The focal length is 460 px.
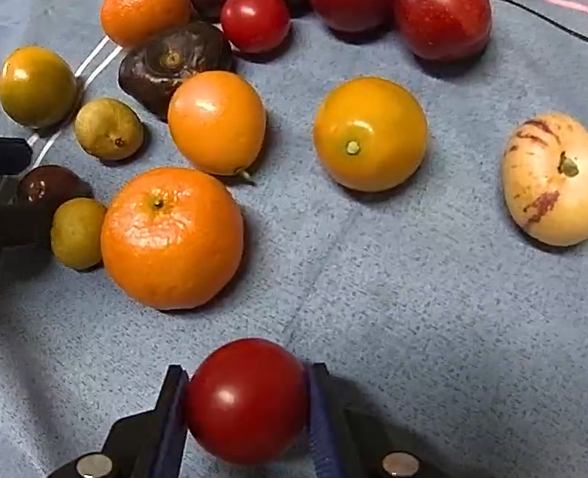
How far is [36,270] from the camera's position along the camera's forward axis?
16.6cm

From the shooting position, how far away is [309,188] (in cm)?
16.0

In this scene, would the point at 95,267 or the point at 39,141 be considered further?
the point at 39,141

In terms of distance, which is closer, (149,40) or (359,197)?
(359,197)

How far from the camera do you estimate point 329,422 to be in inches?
3.56

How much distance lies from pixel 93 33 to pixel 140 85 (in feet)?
0.286

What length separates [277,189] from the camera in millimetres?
163

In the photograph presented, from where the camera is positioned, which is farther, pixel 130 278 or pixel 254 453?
pixel 130 278

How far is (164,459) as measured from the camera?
82 mm

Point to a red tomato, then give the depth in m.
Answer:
(247, 400), 0.100 m

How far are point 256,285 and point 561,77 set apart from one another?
0.490 feet

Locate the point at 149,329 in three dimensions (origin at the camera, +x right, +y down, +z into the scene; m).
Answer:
(-0.048, 0.030, 0.149)

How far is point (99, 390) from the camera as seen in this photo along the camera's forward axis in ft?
0.465

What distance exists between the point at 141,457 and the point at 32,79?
0.176 m

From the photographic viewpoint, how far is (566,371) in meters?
0.120

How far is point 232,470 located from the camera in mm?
126

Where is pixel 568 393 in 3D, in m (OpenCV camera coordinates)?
(0.085, 0.045, 0.118)

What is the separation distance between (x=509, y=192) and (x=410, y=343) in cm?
5.7
